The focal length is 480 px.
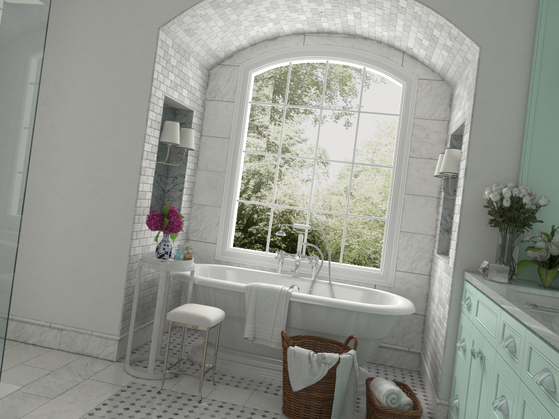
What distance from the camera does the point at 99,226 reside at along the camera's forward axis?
13.1 feet

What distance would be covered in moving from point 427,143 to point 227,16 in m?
2.22

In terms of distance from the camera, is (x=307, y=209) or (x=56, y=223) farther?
(x=307, y=209)

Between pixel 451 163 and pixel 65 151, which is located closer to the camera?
pixel 451 163

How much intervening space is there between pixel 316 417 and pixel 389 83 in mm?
7781

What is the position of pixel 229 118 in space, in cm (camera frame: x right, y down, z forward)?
(-53, -74, 509)

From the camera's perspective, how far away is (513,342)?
7.07 feet

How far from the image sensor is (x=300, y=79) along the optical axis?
1017 cm

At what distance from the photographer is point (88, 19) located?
4.10 metres

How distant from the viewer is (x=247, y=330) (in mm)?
3692

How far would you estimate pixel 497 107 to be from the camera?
3.44 metres

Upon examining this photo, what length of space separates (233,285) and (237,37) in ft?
8.00

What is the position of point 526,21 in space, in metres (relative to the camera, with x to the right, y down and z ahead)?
(1.75, -1.19, 3.43)

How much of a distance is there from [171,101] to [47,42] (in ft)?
3.74

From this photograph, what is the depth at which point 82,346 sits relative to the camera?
3991 mm

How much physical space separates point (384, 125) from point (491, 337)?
301 inches

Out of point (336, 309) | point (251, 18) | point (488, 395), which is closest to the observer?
point (488, 395)

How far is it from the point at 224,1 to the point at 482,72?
2123 mm

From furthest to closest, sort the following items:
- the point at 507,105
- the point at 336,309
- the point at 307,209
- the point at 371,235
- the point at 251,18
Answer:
the point at 371,235 > the point at 307,209 > the point at 251,18 > the point at 336,309 > the point at 507,105

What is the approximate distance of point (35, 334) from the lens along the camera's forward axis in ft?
13.4

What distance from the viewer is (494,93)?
3.45m

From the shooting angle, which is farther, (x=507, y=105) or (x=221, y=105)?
(x=221, y=105)

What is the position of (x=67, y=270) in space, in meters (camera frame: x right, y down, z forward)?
(-1.77, 0.68, 4.04)
